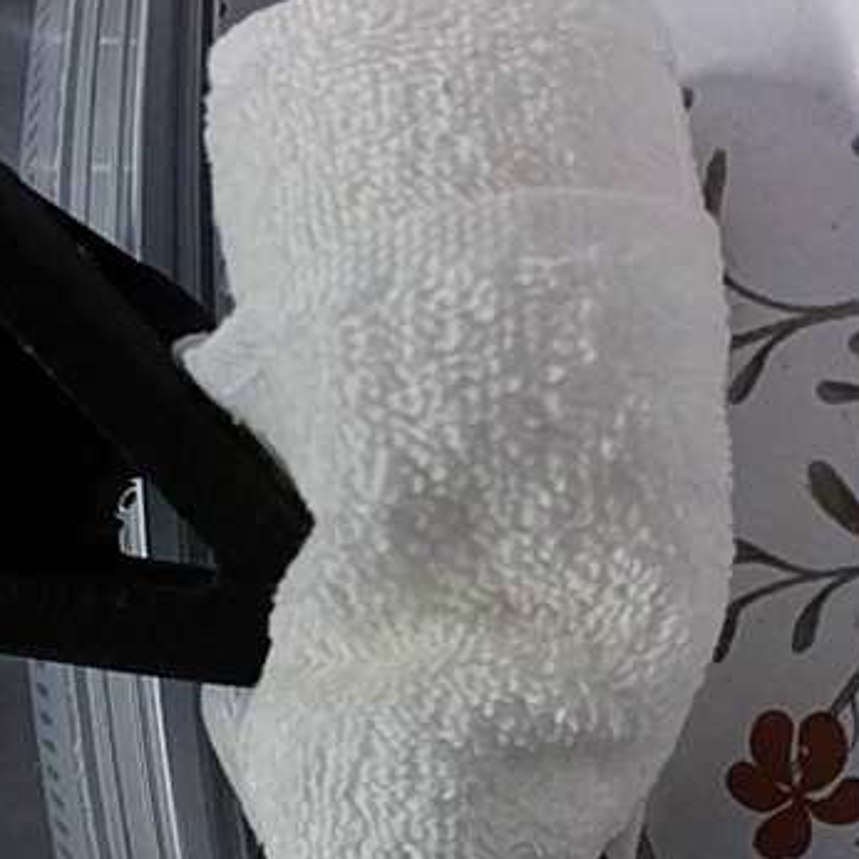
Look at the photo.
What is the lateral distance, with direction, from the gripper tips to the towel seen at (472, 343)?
right by 0.3 centimetres

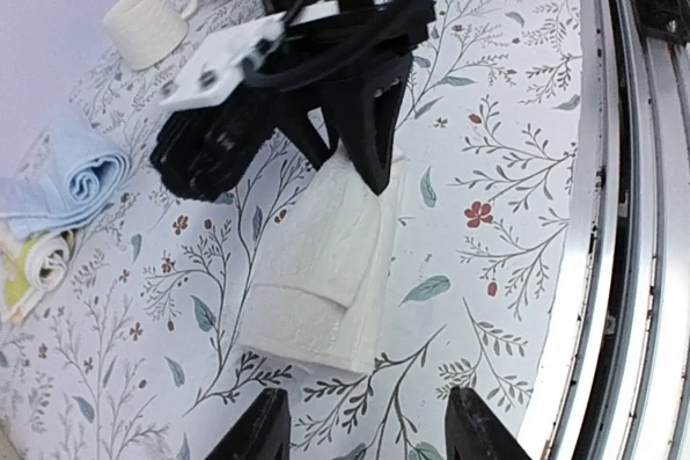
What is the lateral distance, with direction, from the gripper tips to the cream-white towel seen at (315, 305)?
left by 2.4 centimetres

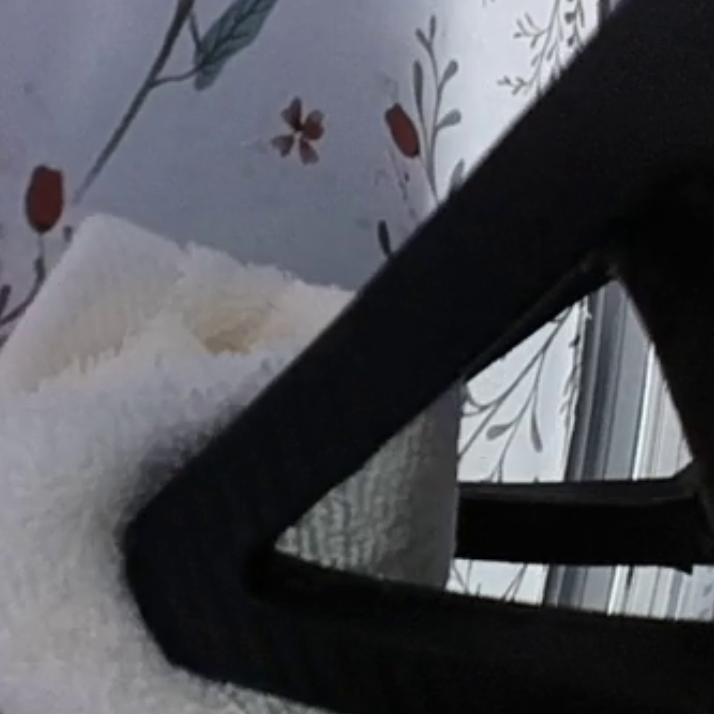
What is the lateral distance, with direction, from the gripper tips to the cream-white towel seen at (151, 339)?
left by 1.9 centimetres

